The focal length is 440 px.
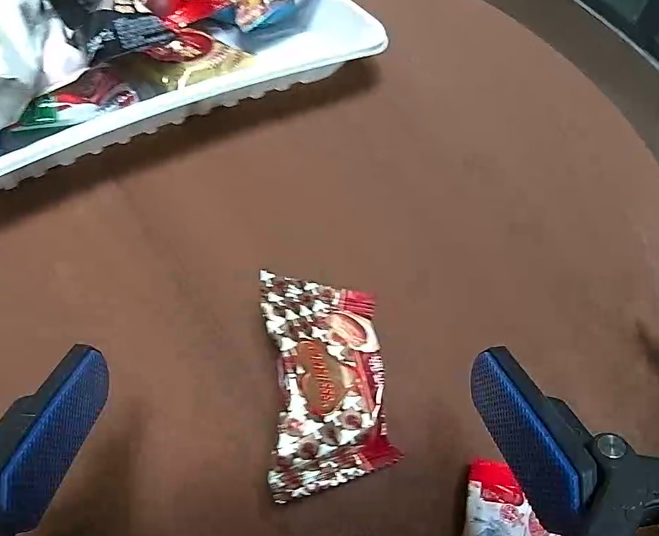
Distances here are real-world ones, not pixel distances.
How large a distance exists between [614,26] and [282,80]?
219.4cm

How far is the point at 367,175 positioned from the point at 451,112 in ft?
0.24

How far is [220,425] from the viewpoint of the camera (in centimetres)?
12.9

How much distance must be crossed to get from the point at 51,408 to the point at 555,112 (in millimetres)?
293

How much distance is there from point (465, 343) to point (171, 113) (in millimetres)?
153

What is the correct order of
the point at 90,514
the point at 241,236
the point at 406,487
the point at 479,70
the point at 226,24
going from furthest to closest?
the point at 479,70, the point at 226,24, the point at 241,236, the point at 406,487, the point at 90,514

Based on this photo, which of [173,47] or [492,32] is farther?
[492,32]

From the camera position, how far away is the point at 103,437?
11.9 centimetres

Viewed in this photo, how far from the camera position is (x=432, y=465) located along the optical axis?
0.13 meters

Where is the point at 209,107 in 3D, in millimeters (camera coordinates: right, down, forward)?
(-55, -74, 192)

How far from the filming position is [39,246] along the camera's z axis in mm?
145

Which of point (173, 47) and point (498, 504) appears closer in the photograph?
point (498, 504)

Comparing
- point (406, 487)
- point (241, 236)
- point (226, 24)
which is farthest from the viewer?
point (226, 24)

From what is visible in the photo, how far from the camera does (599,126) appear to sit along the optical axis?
249 mm

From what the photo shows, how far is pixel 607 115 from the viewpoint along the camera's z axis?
260 millimetres

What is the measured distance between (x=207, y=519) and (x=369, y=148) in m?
0.16

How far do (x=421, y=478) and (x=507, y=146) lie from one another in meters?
0.17

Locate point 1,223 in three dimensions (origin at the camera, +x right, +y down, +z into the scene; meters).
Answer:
(-0.135, -0.015, 0.147)

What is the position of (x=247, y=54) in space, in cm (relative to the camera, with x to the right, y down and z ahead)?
(-4.1, -11.0, 20.8)

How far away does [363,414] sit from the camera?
126 millimetres

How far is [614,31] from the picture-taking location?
1522 millimetres

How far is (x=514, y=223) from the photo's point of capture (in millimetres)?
191

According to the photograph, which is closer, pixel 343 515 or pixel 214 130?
pixel 343 515
